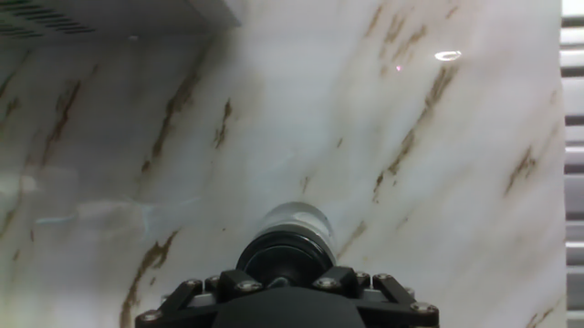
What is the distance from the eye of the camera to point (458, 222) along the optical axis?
0.350m

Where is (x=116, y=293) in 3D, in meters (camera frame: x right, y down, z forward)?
(-0.161, 0.120, 0.373)

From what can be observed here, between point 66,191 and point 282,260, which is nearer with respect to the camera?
point 282,260

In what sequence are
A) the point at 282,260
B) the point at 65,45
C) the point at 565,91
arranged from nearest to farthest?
the point at 282,260 → the point at 565,91 → the point at 65,45

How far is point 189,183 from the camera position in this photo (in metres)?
0.364

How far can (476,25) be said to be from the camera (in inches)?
13.40

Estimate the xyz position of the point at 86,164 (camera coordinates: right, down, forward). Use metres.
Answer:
(-0.185, 0.004, 0.368)

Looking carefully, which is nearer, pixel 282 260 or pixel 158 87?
pixel 282 260

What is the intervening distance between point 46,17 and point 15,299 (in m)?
0.265

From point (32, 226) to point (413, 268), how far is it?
0.342 m

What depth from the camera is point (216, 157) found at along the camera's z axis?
36.1 centimetres

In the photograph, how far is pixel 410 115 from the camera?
348 millimetres

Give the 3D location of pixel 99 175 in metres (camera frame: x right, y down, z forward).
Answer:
(-0.174, 0.013, 0.368)

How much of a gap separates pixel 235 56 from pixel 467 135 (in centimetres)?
20.7

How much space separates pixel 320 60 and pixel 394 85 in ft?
0.216

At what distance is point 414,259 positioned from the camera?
0.355m

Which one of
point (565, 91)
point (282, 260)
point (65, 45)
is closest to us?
point (282, 260)

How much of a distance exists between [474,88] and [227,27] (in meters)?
0.214

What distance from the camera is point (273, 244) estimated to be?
254 mm

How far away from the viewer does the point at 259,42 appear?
35.3 centimetres

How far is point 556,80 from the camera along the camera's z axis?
0.339 metres

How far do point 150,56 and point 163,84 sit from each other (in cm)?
2.6

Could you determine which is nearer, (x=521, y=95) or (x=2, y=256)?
(x=521, y=95)
